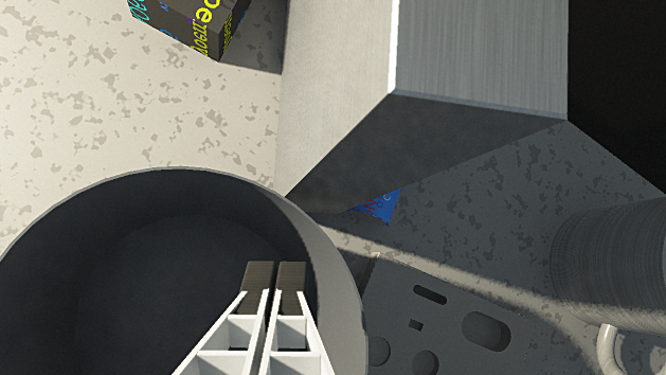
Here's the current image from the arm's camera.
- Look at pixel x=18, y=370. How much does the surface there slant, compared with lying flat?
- roughly 87 degrees
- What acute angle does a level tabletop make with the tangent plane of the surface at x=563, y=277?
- roughly 90 degrees
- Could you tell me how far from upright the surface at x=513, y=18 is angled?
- roughly 90 degrees
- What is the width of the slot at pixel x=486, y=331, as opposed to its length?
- roughly 1.9 centimeters
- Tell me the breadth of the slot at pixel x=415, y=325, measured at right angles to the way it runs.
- roughly 0.5 centimeters
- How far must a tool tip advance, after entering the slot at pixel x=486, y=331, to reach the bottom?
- roughly 1.1 centimeters
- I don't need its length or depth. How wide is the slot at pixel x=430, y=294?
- roughly 0.5 centimeters
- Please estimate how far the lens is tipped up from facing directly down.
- roughly 16 degrees
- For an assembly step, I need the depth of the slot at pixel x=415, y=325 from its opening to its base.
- roughly 0.5 centimeters
